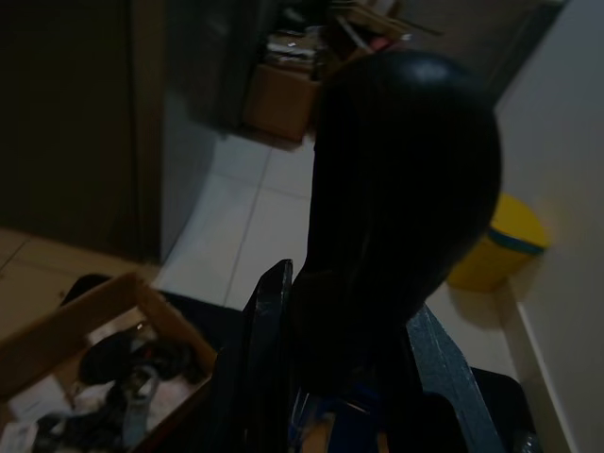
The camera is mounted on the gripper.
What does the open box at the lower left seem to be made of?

Brown cardboard

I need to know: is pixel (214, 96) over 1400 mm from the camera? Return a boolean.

False

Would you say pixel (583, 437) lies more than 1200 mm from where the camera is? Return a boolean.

False

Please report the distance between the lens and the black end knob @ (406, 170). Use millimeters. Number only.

53

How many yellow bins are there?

Just one

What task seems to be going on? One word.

Grasping

